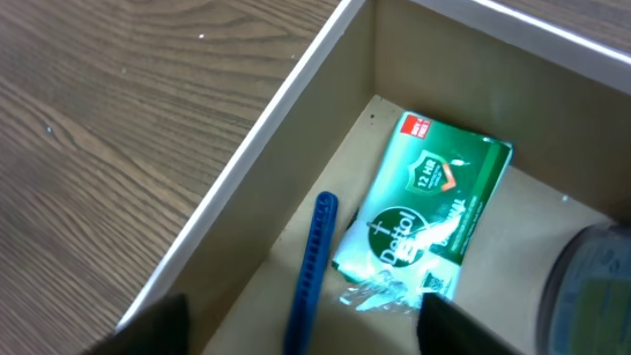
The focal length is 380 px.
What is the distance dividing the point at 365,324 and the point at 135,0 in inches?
10.65

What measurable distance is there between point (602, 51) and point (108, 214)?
254 mm

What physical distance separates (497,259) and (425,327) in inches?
5.09

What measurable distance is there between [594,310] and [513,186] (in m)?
0.07

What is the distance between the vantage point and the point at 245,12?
0.829 feet

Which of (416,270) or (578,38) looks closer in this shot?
(578,38)

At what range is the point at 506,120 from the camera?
0.17 m

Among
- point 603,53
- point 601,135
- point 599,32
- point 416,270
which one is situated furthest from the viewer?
point 599,32

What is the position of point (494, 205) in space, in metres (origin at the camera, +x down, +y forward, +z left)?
(0.015, 0.202, -0.094)

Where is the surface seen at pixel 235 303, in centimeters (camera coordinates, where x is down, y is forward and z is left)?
(7.1, 20.8, 4.5)

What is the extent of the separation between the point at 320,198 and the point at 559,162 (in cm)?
11.6

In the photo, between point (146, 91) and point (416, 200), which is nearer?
point (416, 200)

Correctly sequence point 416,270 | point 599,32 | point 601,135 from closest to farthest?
point 601,135, point 416,270, point 599,32

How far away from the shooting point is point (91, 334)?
0.21 meters

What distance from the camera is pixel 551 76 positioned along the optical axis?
13.0 centimetres

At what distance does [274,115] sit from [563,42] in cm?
9.0

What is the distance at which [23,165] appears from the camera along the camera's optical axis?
0.816 feet

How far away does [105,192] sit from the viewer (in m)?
0.24

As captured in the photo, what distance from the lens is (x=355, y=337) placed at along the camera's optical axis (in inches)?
7.70

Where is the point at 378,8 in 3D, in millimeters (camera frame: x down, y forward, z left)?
(-64, 143, -24)

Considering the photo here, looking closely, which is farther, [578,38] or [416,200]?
[416,200]

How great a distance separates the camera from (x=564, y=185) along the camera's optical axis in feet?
0.62

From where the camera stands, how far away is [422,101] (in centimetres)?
19.7
